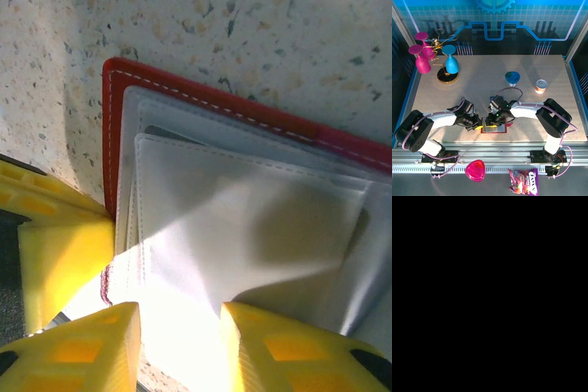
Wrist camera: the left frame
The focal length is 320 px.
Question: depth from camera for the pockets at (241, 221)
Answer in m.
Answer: Approx. 0.079 m

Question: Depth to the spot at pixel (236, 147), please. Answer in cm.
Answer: Approx. 7.3 cm

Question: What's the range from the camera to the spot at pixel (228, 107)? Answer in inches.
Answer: Approx. 2.9 in

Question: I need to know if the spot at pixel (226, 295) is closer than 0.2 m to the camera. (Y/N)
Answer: Y

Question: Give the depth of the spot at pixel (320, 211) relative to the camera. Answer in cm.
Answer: Approx. 6.8 cm

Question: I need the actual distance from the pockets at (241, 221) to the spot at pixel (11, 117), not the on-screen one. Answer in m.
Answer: Approx. 0.113 m

